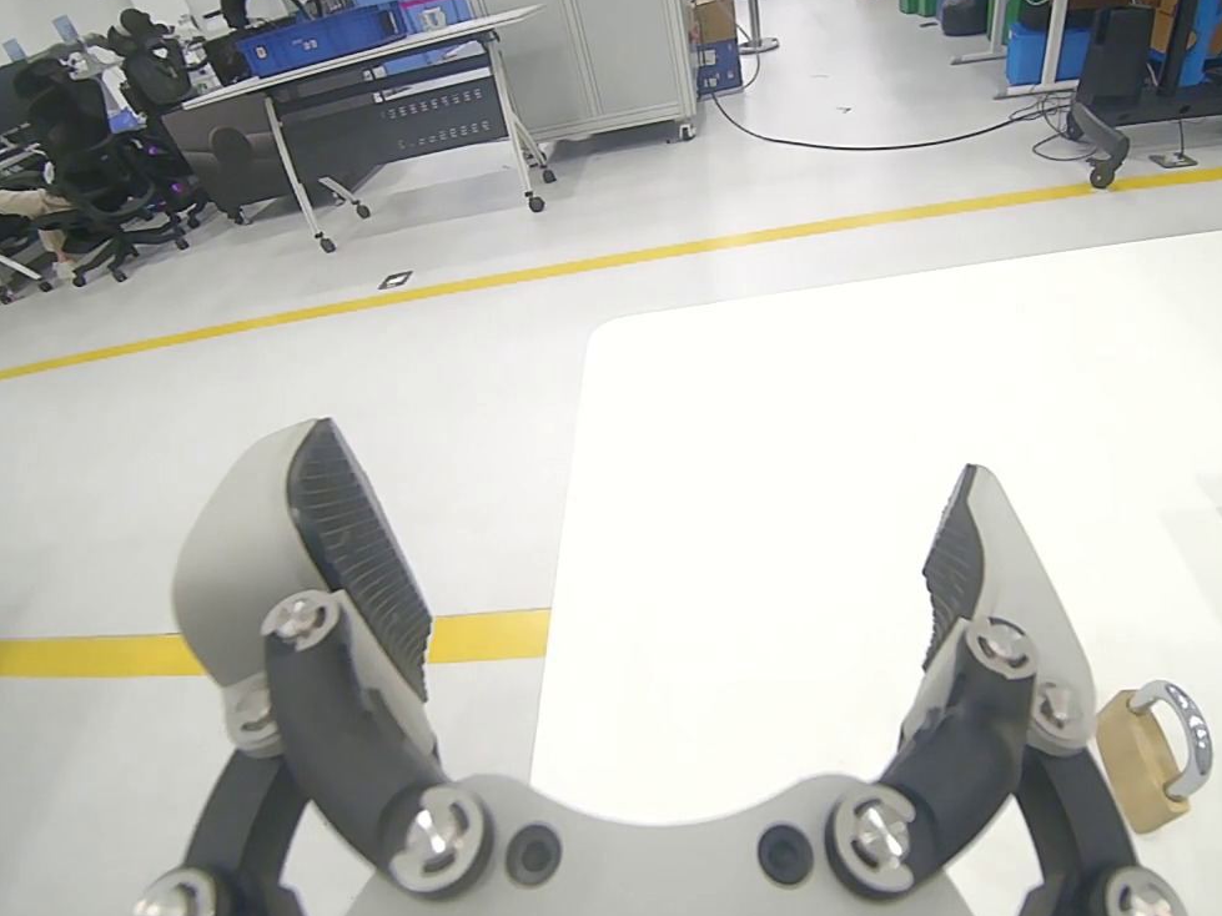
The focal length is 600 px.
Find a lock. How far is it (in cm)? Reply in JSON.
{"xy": [1147, 765], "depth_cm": 21.0}
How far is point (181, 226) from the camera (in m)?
3.739
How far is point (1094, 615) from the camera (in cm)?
28.2
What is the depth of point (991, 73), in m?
3.086
